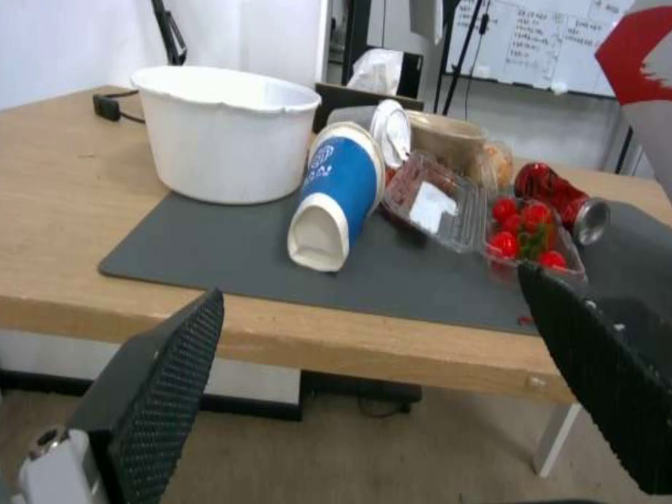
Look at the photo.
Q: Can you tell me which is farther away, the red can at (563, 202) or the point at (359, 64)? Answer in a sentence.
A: Depth comparison of the red can at (563, 202) and the point at (359, 64): the farther is the point at (359, 64).
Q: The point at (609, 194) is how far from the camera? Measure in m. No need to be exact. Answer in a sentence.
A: By my estimate, the point at (609, 194) is 0.64 meters from the camera.
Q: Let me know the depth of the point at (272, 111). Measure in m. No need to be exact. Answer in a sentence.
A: The point at (272, 111) sits 0.36 meters from the camera.
